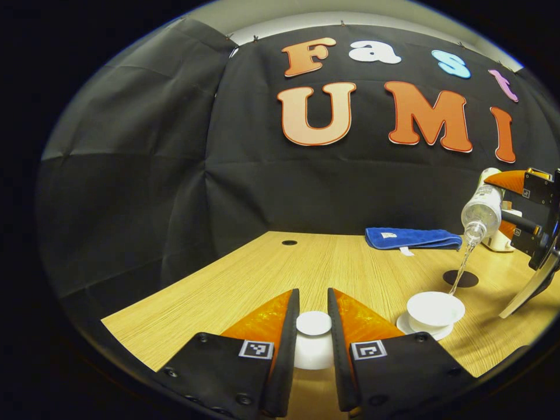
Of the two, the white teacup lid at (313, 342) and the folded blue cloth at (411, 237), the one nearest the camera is the white teacup lid.
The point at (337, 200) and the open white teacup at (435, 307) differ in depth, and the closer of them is the open white teacup at (435, 307).
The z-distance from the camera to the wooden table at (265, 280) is 391 mm.
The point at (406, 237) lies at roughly 546 mm from the camera.
